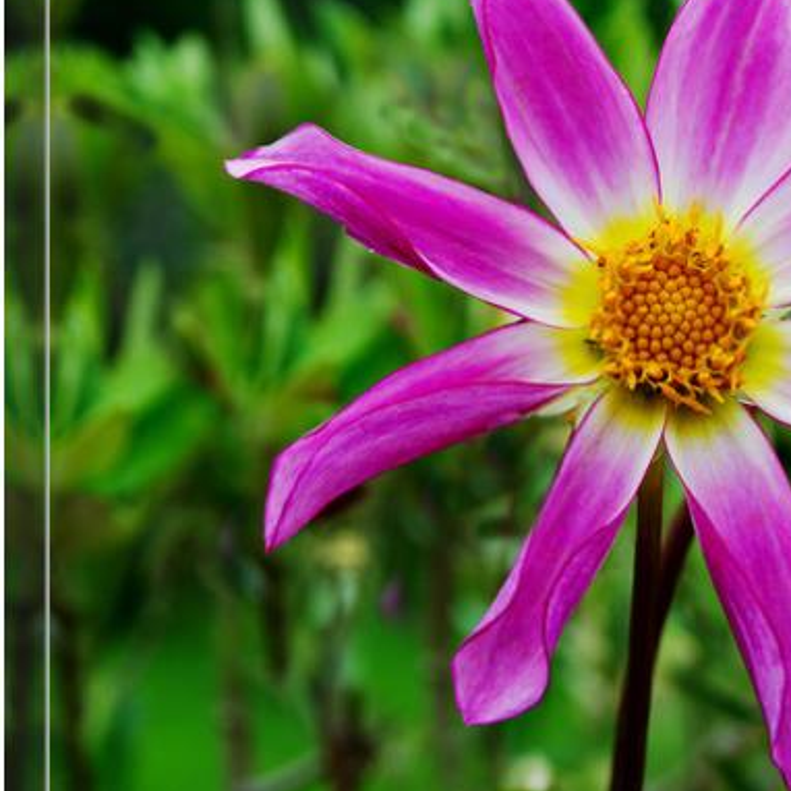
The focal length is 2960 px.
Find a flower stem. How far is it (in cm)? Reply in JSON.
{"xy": [640, 667], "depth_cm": 35.5}
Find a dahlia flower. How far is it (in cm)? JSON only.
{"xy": [682, 299], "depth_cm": 36.2}
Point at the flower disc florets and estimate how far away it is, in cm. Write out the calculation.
Pixel: (676, 313)
Opposite edges: (661, 212), (692, 408)
Size in the image = √((692 - 661)² + (408 - 212)²) = 198 px
True size ≈ 2.4 cm
Distance from the camera = focal length · true size / size in the image = 2960 · 2.4 / 198 = 35.9 cm
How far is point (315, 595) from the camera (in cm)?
43.9
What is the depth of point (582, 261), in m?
0.369
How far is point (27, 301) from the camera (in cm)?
43.1
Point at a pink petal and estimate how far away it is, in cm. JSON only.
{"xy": [769, 587], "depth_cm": 35.2}
